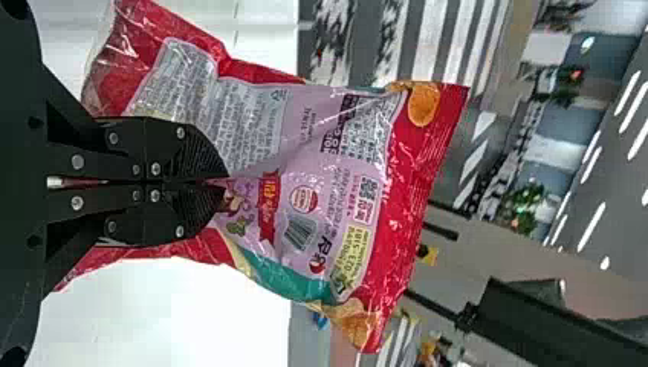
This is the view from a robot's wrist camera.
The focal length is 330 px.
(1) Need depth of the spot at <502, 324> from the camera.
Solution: The camera is 152.6 centimeters from the spot at <502, 324>.
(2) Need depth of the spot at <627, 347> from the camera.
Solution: The camera is 130.1 centimeters from the spot at <627, 347>.
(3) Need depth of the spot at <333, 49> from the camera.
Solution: The camera is 193.3 centimeters from the spot at <333, 49>.
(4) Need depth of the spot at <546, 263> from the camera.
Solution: The camera is 244.2 centimeters from the spot at <546, 263>.
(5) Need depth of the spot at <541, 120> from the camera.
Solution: The camera is 1231.2 centimeters from the spot at <541, 120>.
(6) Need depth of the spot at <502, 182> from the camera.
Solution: The camera is 958.4 centimeters from the spot at <502, 182>.
